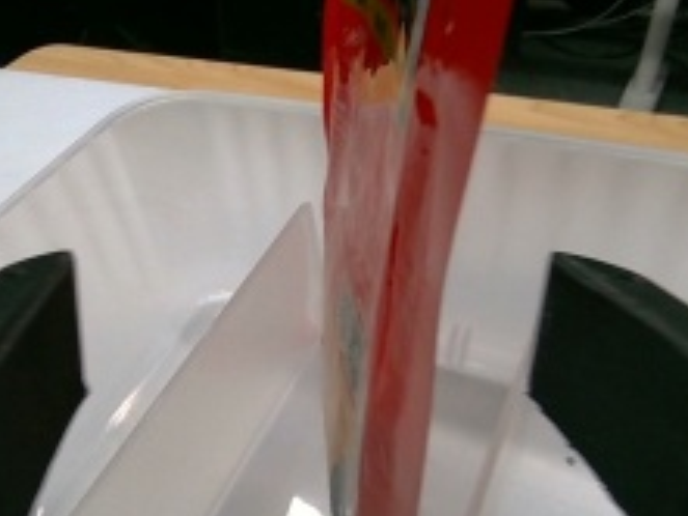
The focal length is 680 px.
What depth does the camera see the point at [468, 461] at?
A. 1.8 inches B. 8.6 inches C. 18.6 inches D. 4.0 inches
B

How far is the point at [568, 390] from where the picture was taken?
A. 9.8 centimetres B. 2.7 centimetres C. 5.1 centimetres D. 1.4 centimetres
A

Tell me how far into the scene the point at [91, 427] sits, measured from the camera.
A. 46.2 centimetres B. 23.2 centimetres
B

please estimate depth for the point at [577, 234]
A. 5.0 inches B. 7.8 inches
B

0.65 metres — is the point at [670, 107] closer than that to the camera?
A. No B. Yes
A

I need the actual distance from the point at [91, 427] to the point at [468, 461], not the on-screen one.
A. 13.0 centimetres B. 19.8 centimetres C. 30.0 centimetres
A

